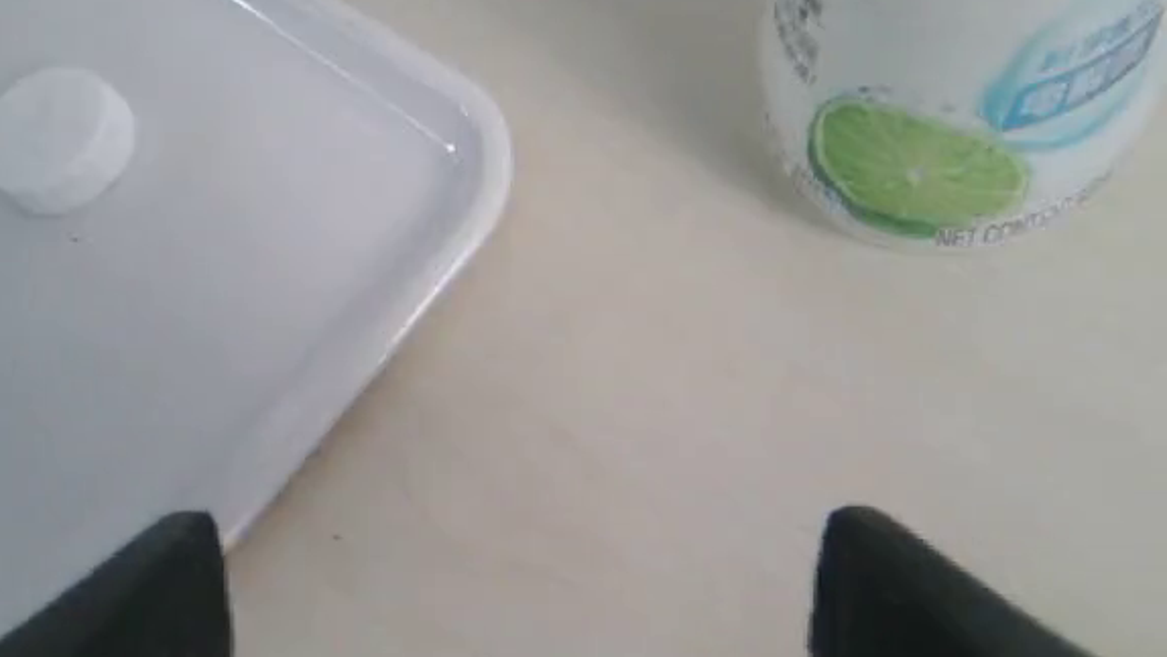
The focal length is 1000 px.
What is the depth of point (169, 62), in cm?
27.4
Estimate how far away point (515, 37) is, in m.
0.244
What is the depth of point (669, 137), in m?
0.223
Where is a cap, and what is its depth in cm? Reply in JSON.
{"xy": [57, 139], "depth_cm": 26.7}
